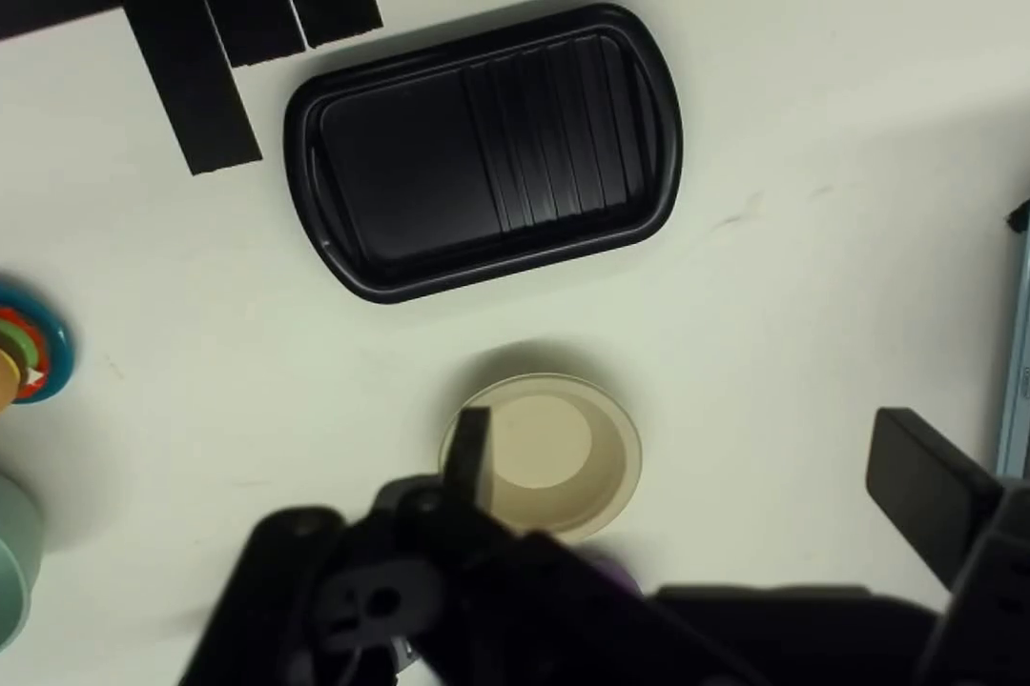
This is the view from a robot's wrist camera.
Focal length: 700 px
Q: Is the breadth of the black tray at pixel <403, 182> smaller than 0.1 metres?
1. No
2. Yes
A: 1
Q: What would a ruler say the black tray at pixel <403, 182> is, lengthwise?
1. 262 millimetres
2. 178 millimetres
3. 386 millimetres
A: 1
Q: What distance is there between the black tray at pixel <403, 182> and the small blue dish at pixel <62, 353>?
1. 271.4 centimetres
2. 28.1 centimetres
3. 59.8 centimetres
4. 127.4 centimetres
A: 2
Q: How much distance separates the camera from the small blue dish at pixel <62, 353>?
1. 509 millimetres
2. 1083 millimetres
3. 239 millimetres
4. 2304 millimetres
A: 1
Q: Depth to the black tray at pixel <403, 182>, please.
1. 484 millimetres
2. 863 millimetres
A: 1
